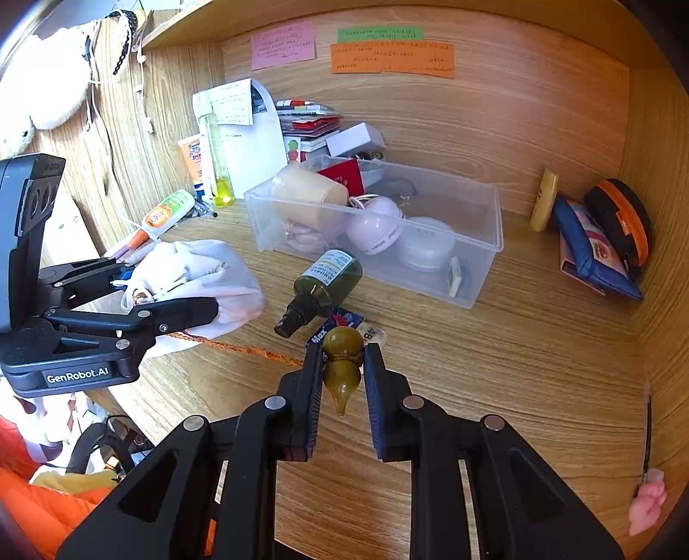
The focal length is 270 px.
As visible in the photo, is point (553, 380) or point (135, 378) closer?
point (135, 378)

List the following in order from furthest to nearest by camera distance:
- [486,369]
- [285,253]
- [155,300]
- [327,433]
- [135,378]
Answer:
[285,253]
[486,369]
[327,433]
[155,300]
[135,378]

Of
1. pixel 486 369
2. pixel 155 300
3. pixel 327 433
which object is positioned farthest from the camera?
pixel 486 369

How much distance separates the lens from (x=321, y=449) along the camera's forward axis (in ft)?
0.47

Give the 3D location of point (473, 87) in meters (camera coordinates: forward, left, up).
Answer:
(0.283, -0.202, 0.302)

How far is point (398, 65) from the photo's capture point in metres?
0.31

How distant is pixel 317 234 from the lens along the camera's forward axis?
0.854ft

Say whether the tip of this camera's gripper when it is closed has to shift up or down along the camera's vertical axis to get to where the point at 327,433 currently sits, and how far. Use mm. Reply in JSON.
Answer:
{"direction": "down", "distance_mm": 58}

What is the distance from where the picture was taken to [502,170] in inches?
13.57

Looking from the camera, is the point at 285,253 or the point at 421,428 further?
the point at 285,253

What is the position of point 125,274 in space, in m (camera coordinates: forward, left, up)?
(0.145, 0.153, 0.008)

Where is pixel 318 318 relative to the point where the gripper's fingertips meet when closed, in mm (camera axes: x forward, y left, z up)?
(99, 19, 8)

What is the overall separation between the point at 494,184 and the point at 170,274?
0.46 meters

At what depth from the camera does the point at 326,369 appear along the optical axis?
11.3 centimetres

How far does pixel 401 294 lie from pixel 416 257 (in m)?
0.04

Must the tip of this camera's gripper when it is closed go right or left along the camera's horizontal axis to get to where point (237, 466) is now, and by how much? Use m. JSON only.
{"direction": "left", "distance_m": 0.026}

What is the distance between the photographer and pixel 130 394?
0.537 ft

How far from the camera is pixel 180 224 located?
1.308 feet

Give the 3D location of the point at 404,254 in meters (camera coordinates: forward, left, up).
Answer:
(0.224, -0.055, 0.027)

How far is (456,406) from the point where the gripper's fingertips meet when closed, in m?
0.10

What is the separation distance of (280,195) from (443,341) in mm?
205

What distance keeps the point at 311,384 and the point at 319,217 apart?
7.18 inches

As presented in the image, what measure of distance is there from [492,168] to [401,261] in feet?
0.94

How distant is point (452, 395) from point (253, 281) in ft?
0.51

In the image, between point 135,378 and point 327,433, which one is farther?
point 327,433

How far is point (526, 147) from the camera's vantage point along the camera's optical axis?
0.30 meters

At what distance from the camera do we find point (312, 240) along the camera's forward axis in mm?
269
